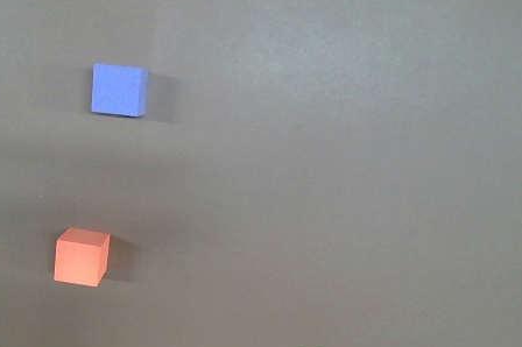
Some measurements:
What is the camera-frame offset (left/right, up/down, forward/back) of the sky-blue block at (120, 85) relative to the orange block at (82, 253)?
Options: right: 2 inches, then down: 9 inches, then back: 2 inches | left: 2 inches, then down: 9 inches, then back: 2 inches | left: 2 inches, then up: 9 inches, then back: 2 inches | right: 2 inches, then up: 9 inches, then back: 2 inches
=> right: 2 inches, then up: 9 inches, then back: 2 inches
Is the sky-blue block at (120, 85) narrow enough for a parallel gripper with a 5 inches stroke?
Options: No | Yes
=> Yes
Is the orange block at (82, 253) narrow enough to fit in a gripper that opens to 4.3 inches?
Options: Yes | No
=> Yes
